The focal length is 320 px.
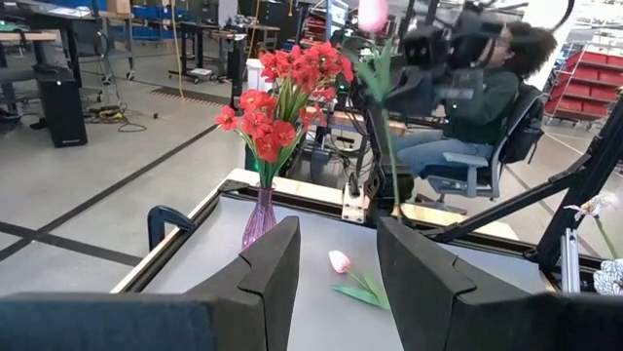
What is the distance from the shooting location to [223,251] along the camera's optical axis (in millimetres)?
578

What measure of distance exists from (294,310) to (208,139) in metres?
3.118

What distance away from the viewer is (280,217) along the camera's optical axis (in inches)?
26.89

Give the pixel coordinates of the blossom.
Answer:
(373, 12)

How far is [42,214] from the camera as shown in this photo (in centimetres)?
190.7

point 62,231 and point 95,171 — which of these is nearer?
point 62,231

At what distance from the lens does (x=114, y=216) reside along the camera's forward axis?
1.986m

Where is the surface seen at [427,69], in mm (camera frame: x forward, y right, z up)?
(422, 153, 146)

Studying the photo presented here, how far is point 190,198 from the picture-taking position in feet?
7.574

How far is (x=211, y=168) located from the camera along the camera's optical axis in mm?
2781

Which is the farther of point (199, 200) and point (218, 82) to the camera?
point (218, 82)

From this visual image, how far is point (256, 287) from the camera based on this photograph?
6.0cm

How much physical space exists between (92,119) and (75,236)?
7.048 ft

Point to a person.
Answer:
[487, 93]

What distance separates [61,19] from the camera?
3.247 meters

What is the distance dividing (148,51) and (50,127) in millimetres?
3942

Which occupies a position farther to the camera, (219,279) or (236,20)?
(236,20)

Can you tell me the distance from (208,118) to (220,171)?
4.698ft

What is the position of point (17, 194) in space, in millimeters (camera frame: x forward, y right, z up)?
(2048, -1949, -107)
